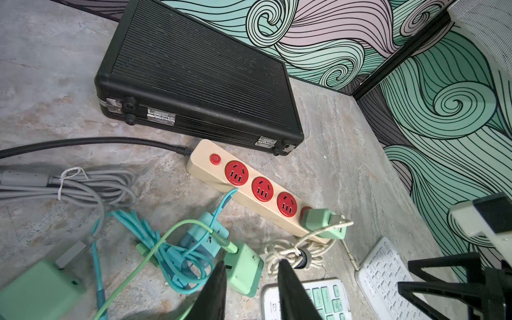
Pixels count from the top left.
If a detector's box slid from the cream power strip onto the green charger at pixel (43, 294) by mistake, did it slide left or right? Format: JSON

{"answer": "left"}

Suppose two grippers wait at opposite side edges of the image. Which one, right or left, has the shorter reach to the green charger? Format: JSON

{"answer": "left"}

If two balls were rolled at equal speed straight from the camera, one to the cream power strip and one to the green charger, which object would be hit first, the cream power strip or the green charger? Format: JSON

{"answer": "the green charger"}

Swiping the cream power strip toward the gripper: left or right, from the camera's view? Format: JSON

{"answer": "right"}

